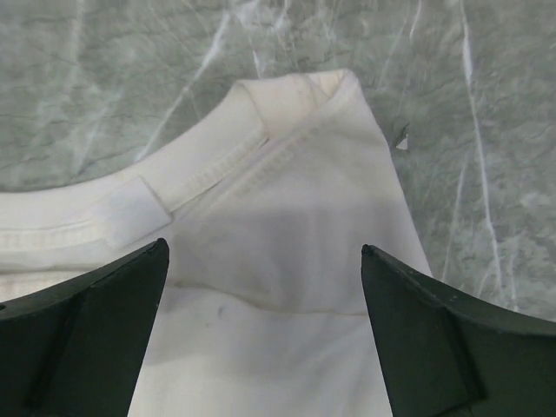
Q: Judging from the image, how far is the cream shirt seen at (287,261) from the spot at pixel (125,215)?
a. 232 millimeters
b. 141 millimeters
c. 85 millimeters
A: c. 85 millimeters
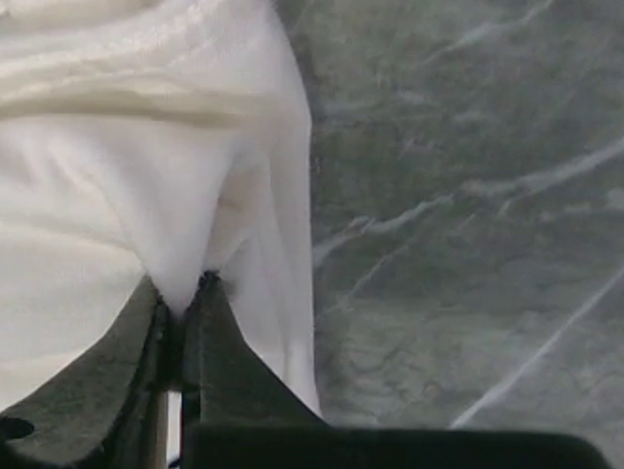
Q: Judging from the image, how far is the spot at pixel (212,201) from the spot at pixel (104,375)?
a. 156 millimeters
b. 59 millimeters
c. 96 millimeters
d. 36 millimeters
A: b. 59 millimeters
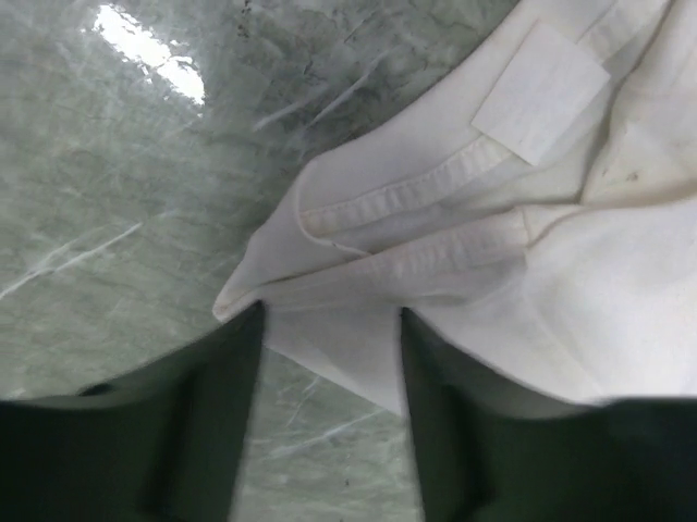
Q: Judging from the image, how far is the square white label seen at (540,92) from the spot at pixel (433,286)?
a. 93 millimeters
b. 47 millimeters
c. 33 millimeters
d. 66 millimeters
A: d. 66 millimeters
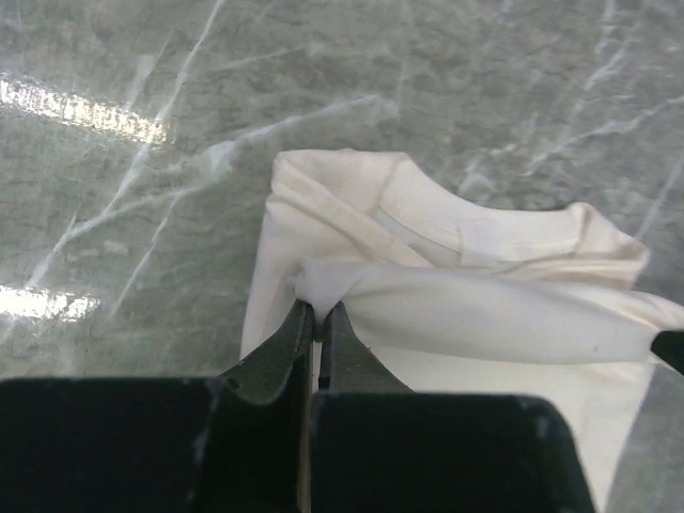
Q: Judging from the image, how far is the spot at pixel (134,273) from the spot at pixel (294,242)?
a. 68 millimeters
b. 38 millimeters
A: a. 68 millimeters
